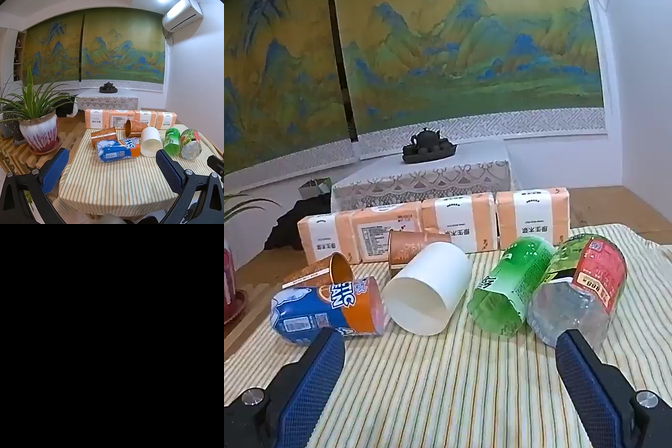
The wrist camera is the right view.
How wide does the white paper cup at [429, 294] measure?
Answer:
The white paper cup at [429, 294]: about 7.0 centimetres.
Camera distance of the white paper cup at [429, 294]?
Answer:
31.3 centimetres or so.
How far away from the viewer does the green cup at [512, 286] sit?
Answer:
Depth: 30.7 centimetres.
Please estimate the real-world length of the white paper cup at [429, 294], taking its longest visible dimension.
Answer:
It measures roughly 11.2 centimetres.
